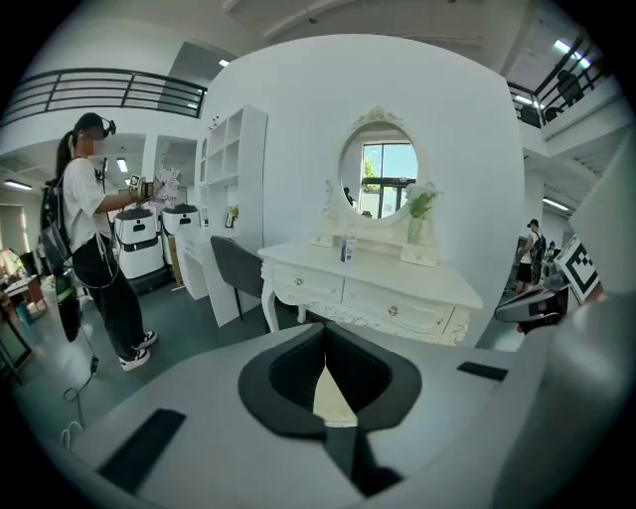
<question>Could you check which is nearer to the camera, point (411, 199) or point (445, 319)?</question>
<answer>point (445, 319)</answer>
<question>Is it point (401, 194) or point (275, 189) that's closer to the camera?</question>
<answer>point (401, 194)</answer>
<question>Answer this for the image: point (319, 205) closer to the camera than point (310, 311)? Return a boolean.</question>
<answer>true</answer>
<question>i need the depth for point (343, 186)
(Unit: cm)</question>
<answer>approx. 90.8 centimeters</answer>
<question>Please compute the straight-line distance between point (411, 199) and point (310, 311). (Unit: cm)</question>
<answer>approx. 114.5 centimeters</answer>
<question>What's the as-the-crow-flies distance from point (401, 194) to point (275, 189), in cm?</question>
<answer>approx. 97.2 centimeters</answer>
